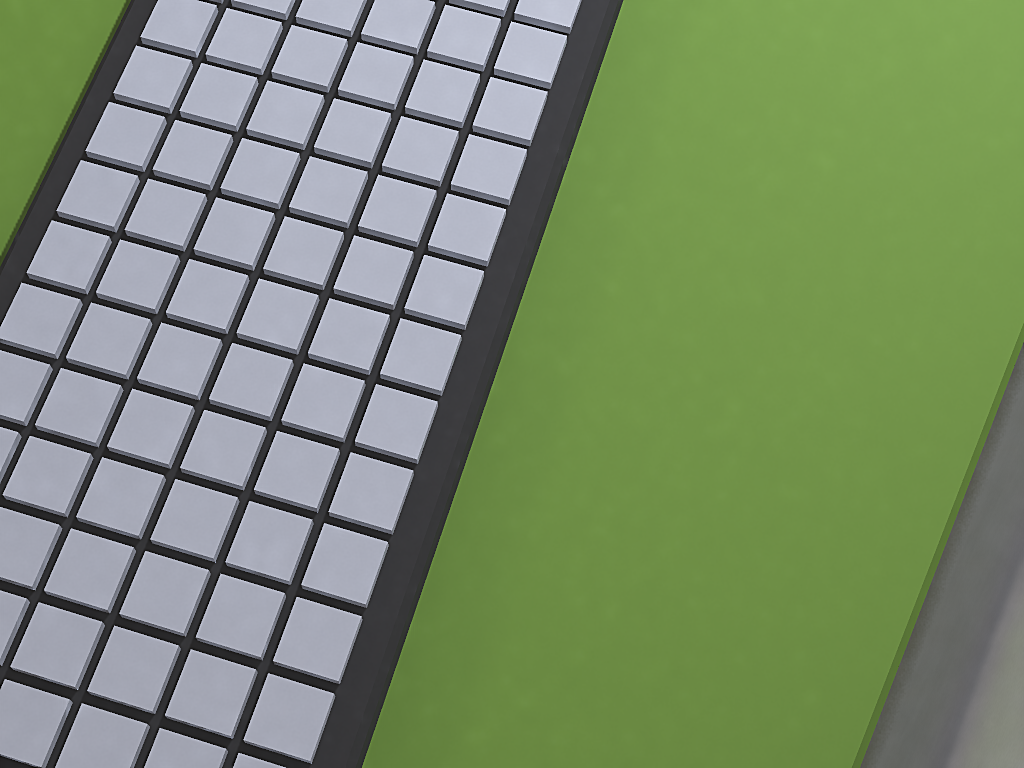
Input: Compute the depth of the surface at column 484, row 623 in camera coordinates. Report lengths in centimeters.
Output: 40.0cm
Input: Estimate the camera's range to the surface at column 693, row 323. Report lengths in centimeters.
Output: 43.4cm
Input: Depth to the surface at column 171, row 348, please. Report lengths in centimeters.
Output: 41.1cm
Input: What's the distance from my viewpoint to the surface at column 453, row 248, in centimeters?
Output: 42.3cm
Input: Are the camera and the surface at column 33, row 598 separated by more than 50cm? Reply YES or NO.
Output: NO
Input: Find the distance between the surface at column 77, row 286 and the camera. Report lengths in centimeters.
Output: 41.8cm
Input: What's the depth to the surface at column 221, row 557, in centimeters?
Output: 39.2cm
